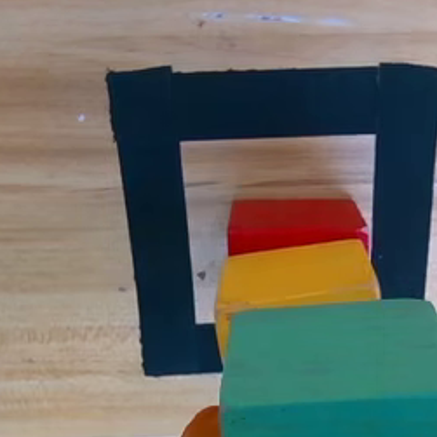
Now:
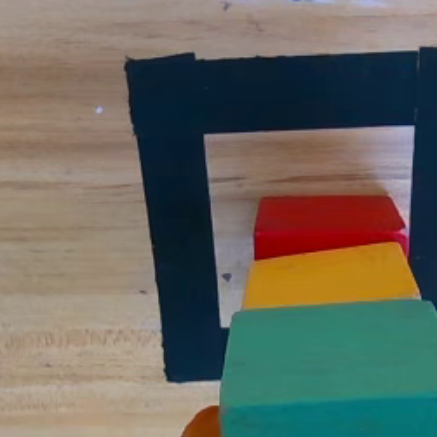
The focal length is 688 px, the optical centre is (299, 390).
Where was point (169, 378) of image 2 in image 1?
[147, 373]
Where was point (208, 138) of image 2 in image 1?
[183, 145]
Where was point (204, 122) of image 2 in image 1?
[180, 130]
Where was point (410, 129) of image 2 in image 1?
[371, 138]
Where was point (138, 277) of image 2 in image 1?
[118, 276]
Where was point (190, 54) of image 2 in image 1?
[167, 67]
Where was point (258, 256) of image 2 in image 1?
[232, 256]
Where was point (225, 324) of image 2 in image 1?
[201, 321]
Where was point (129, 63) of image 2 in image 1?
[110, 75]
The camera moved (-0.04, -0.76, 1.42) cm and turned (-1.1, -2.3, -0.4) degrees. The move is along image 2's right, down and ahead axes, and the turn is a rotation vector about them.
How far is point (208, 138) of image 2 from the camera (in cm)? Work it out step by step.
Same point in image 1: (183, 145)
Lens distortion: small
Without the rotation = (183, 145) rotated by (1.1, 2.3, 0.4) degrees = (212, 131)
Shift in y = 131 − 138 = -7 px, too small to triangulate
Depth by eye ≈ 20.2 cm
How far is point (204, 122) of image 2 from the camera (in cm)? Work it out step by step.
Same point in image 1: (180, 130)
Lens distortion: small
Without the rotation = (180, 130) rotated by (1.1, 2.3, 0.4) degrees = (209, 116)
Shift in y = 116 − 122 = -6 px, too small to triangulate
Depth by eye ≈ 20.0 cm
